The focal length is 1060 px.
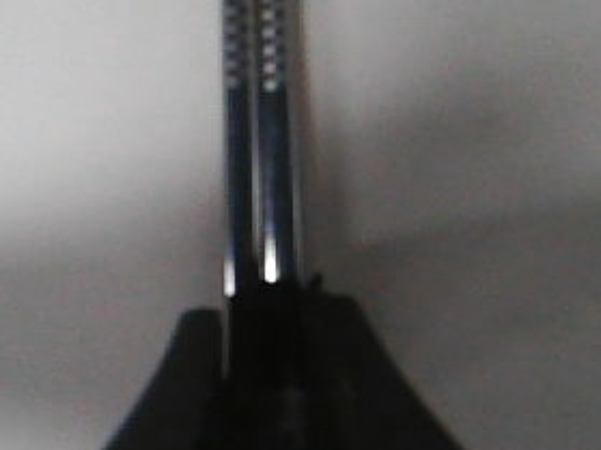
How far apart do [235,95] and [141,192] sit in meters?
0.017

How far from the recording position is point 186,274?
12.9 centimetres

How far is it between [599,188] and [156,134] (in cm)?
5.2

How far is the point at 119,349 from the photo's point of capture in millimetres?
131

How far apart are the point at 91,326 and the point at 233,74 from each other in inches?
1.41

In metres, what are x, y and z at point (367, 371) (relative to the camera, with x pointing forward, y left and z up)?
(0.099, -0.006, -0.013)

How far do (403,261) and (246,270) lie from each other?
0.019 metres

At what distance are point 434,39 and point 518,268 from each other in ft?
0.093

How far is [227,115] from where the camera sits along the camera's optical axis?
122 millimetres

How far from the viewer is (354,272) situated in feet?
0.420

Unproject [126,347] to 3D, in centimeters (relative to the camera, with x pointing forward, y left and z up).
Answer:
(13.1, 2.1, -1.5)

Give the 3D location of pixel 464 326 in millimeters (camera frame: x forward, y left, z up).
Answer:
(129, -19, -12)

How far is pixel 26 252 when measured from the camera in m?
0.129

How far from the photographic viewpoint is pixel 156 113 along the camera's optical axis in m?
0.125

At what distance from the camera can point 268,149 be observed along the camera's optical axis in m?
0.122

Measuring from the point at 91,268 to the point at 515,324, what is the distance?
0.167 feet

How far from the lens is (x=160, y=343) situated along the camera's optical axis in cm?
13.1

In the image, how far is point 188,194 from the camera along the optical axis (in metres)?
0.127
